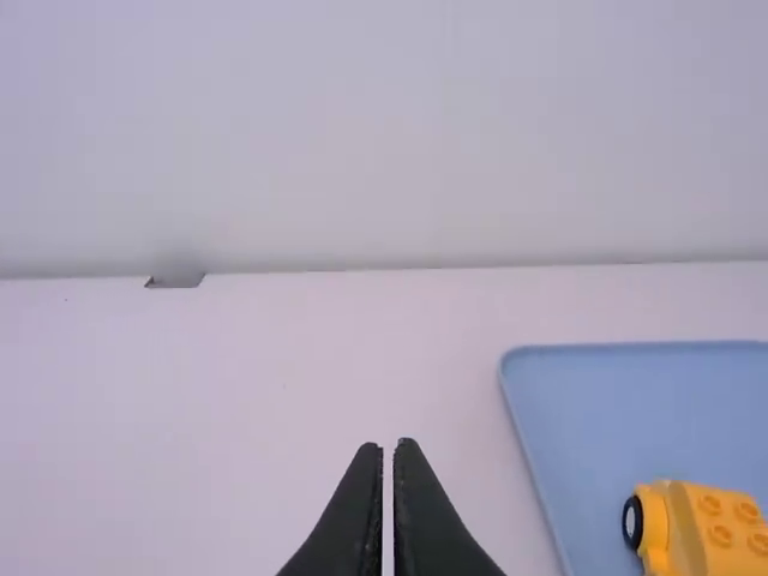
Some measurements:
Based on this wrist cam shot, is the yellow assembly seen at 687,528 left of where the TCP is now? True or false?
false
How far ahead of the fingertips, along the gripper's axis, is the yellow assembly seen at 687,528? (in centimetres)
roughly 9.3 cm
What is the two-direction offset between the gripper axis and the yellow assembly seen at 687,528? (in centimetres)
15.4 cm to the right / 14.0 cm down
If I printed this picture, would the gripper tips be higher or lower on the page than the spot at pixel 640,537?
higher
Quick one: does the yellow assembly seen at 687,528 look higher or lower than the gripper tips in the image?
lower
